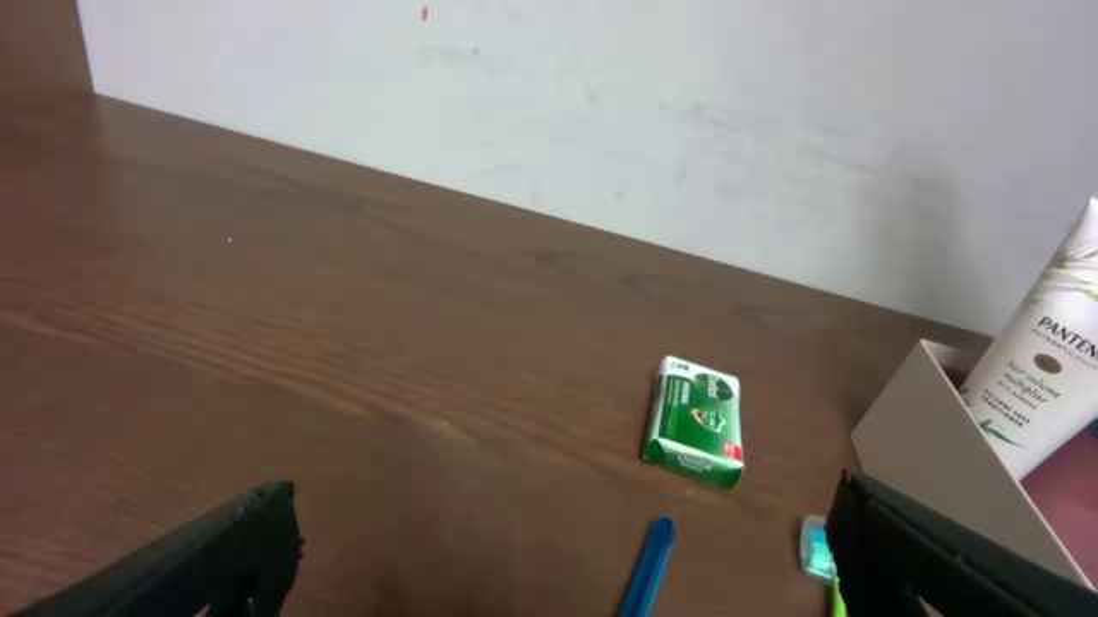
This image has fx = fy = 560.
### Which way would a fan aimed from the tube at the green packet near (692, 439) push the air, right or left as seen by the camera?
Left.

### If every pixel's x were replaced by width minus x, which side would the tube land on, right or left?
Left.

